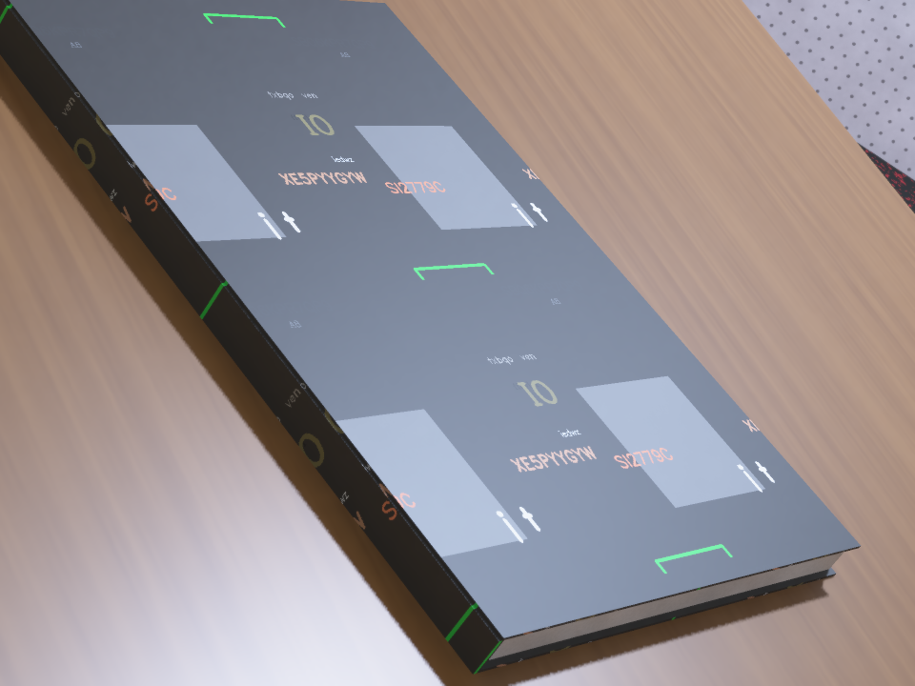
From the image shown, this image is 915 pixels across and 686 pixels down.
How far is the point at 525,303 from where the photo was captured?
68.7 cm

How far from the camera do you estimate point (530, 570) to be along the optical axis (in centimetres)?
58.7

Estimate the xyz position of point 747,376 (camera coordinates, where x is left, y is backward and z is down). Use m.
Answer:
(-0.091, -0.757, 0.011)

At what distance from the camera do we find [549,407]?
25.61 inches

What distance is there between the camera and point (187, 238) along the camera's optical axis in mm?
618

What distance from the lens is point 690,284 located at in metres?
0.784

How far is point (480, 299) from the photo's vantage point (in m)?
0.674

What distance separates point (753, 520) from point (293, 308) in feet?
0.473

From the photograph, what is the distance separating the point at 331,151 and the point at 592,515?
0.463ft

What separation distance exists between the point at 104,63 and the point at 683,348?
19.1cm

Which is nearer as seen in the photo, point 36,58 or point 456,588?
point 456,588

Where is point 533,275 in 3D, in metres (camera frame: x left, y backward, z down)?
(-0.022, -0.701, -0.020)

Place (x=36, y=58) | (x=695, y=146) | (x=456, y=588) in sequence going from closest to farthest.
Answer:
(x=456, y=588)
(x=36, y=58)
(x=695, y=146)

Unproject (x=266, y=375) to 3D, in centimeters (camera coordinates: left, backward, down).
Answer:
(4.8, -60.3, 0.8)

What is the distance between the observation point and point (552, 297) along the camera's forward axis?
698 millimetres

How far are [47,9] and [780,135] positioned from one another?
350 millimetres

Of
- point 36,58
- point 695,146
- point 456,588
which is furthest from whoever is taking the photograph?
point 695,146

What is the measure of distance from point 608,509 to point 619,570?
0.078 feet

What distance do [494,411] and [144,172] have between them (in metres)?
0.111

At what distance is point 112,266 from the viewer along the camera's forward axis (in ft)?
2.010

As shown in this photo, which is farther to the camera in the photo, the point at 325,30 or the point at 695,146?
the point at 695,146

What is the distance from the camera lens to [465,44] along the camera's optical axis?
2.721 feet
